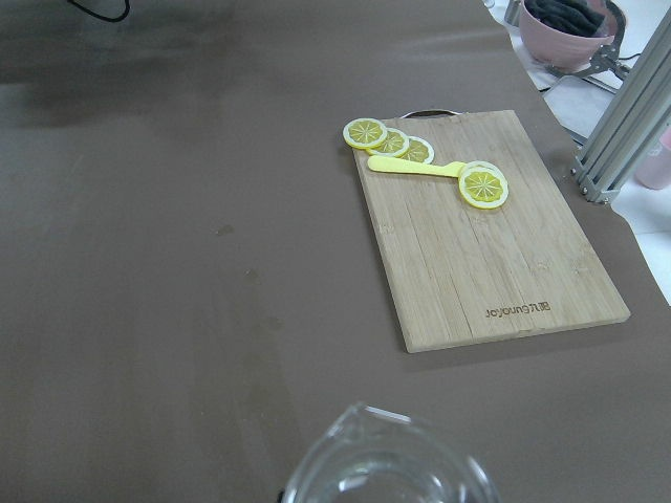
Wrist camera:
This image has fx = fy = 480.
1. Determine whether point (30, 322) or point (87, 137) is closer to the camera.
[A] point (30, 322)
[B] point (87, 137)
[A]
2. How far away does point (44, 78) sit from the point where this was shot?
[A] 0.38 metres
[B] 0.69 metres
[B]
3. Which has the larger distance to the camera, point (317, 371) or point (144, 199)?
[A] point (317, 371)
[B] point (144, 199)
[B]
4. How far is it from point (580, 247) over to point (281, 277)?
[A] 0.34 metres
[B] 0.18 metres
[A]
